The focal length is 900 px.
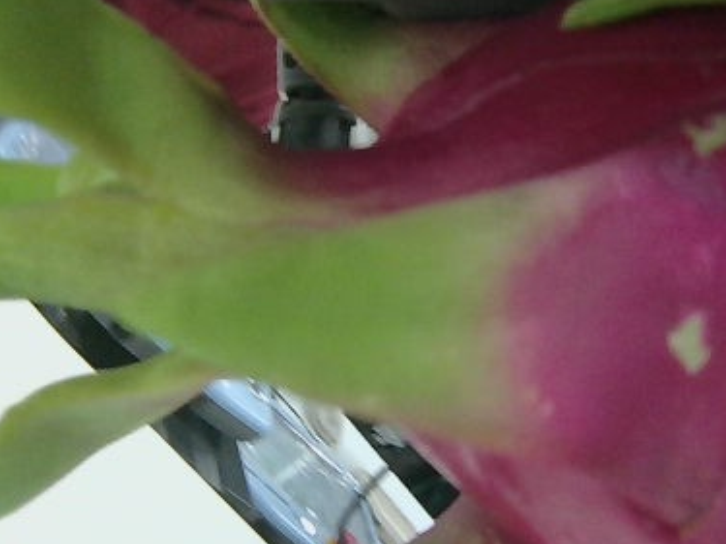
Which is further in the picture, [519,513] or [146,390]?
[146,390]

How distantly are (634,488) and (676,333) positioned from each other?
1.6cm

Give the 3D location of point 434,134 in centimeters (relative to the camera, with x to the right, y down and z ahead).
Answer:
(0.7, -1.3, 8.6)

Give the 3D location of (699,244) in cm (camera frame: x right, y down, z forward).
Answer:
(2.9, -0.2, 7.5)

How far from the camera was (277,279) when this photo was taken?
85mm

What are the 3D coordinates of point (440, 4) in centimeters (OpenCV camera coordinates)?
(0.8, -2.7, 8.9)

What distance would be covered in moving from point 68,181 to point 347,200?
0.142ft

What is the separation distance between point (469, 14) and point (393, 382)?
38 millimetres

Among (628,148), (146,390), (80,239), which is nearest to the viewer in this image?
(628,148)

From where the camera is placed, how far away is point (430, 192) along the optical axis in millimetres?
83

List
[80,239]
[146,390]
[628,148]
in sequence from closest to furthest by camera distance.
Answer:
[628,148], [80,239], [146,390]

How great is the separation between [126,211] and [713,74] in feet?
0.196

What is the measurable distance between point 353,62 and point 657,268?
0.128 feet

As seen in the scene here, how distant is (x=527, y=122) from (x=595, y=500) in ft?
0.120

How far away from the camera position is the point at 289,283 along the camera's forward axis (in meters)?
0.085

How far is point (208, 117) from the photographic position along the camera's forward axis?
93 mm

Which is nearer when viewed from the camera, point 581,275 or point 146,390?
point 581,275

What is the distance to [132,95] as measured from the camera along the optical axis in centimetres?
9.3

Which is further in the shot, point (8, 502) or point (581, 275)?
point (8, 502)

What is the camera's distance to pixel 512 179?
0.080m

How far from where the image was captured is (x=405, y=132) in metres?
0.089

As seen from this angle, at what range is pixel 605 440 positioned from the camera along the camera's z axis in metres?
0.080

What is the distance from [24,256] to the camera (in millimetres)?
101
